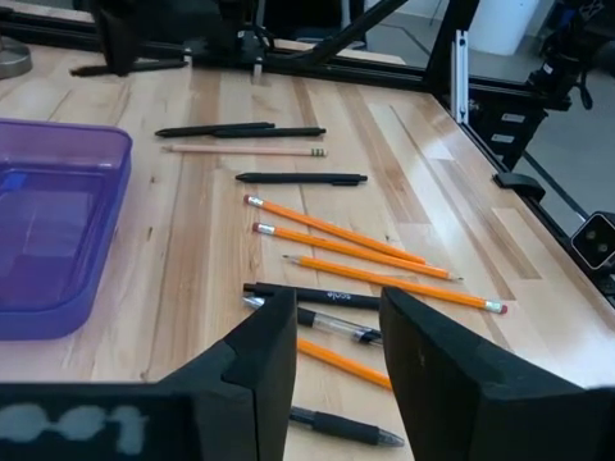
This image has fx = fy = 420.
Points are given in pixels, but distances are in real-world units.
measured distance the spot at pixel (147,327) to the spot at pixel (217,370) - 23.4 centimeters
range to the spot at pixel (217,370) - 6.3 centimeters
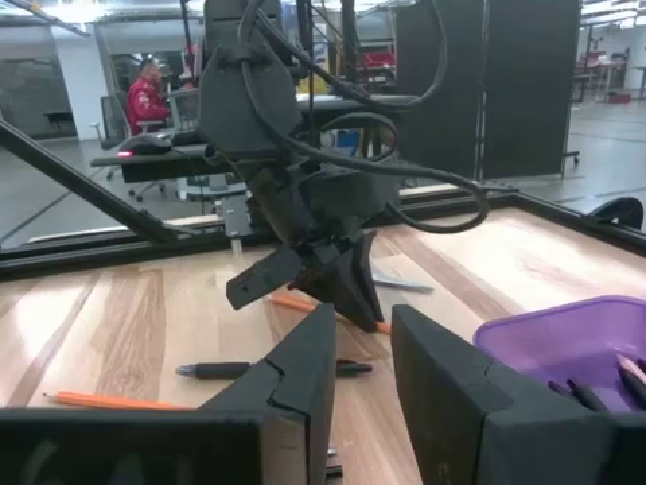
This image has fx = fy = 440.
measured distance the spot at pixel (530,259) to the spot at pixel (234,373) - 35.0 centimeters
range to the spot at pixel (530,259) - 48.8 centimeters
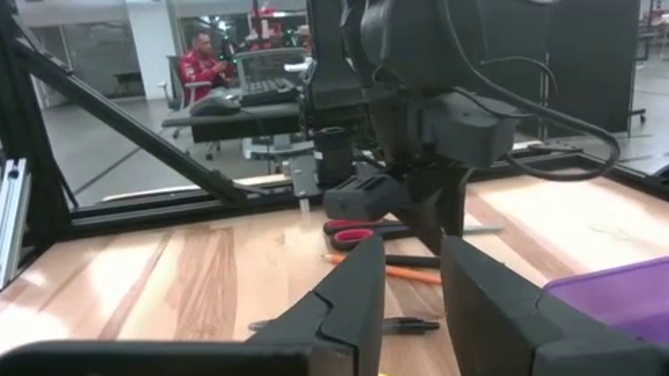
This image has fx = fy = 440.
measured distance the spot at pixel (272,98) to the spot at pixel (149,76) - 392.4 centimeters
range to the spot at pixel (415,103) - 31.6 centimeters
